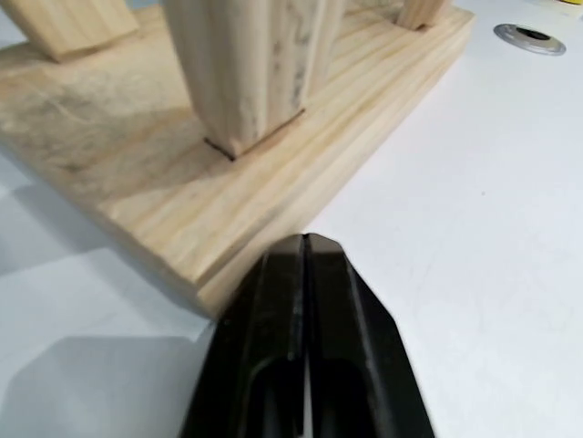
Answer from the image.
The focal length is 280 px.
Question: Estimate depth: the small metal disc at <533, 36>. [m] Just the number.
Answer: 0.243

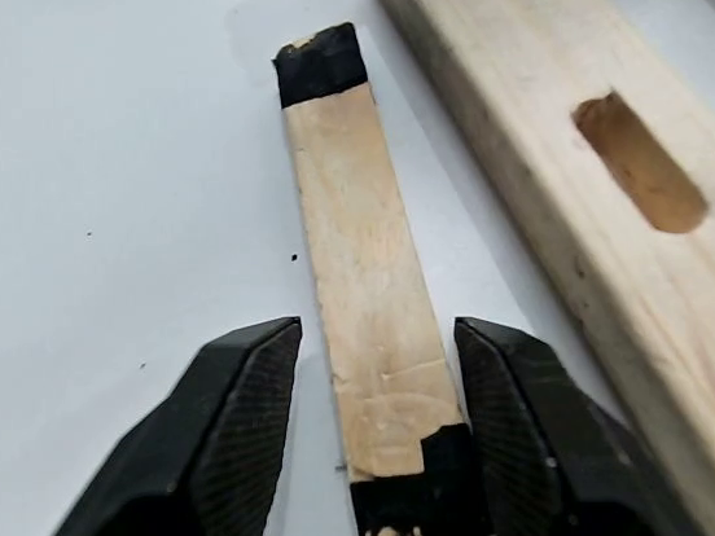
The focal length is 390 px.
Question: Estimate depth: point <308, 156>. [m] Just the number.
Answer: 0.126

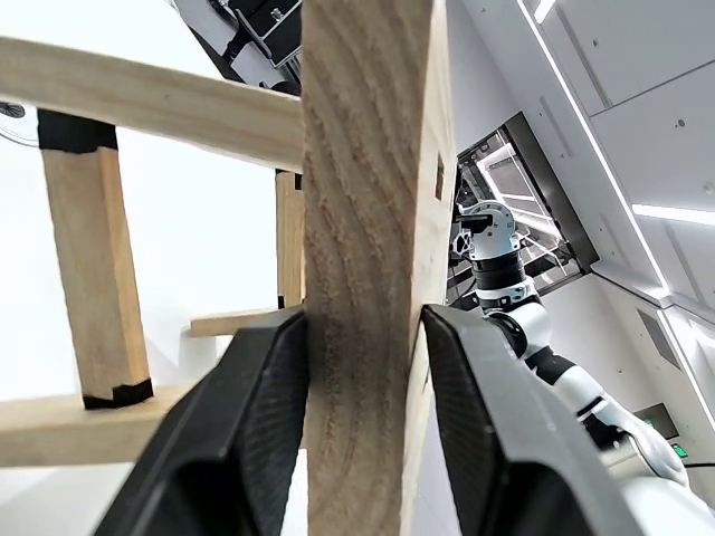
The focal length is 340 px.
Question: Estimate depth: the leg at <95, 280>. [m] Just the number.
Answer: 0.118

